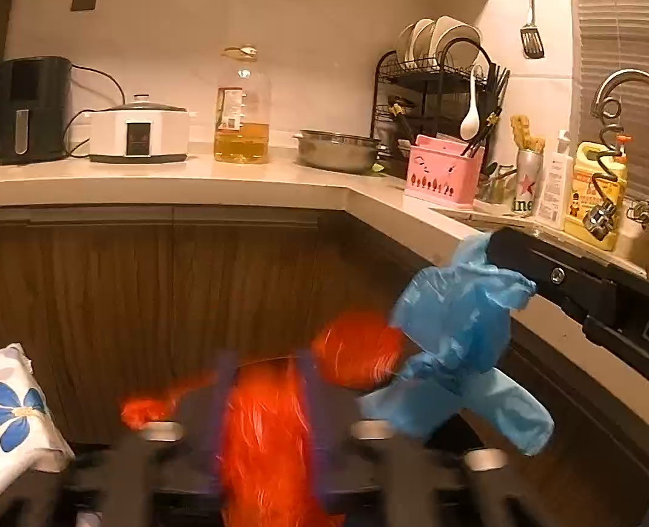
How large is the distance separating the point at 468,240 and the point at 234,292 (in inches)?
25.60

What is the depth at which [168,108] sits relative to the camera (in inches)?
32.27

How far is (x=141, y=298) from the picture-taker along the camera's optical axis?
0.68 m

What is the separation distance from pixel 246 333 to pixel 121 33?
3.285ft

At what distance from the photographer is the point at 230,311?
76.2 cm

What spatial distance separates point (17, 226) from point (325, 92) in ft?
3.41

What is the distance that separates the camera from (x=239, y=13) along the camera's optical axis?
101.1 centimetres

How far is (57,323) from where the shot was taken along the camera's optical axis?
62.5 centimetres

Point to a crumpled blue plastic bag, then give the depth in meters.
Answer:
[461,334], 0.135 meters

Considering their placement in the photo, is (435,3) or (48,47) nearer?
(48,47)

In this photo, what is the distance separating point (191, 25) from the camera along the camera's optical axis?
97.0 cm

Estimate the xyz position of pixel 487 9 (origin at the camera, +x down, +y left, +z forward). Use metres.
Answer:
(-0.844, -0.592, 0.965)

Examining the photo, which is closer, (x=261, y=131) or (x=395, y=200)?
(x=395, y=200)

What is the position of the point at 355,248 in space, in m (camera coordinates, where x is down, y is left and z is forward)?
(-0.031, -0.062, 0.761)

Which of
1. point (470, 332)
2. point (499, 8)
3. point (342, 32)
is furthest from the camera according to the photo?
point (342, 32)

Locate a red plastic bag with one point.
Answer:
(267, 480)

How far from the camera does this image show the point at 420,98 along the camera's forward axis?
130.5 cm

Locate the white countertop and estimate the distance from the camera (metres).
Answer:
(146, 177), 0.599 metres

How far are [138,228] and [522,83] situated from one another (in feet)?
3.58

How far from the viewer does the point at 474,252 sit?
0.482 feet
